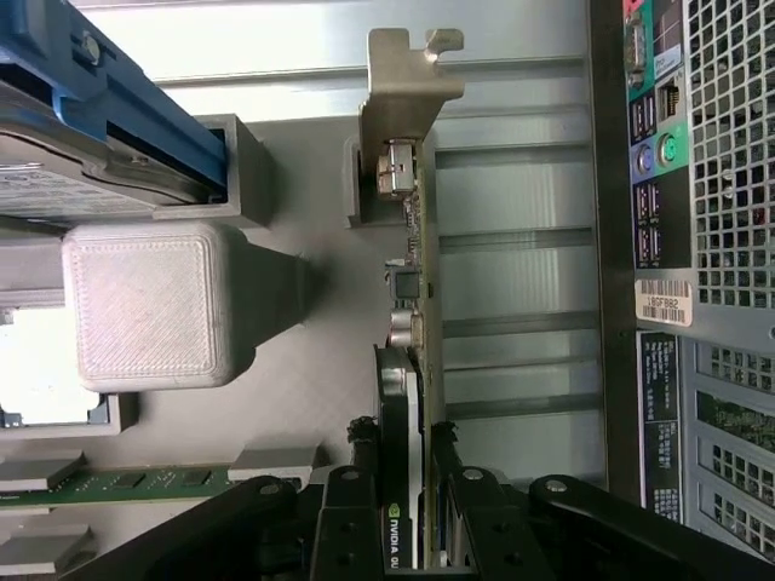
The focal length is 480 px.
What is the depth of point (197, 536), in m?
0.083
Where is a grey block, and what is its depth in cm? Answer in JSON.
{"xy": [150, 303], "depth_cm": 7.8}
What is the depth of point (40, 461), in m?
0.213
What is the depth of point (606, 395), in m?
0.213
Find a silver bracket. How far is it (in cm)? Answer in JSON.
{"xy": [407, 86], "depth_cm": 11.8}
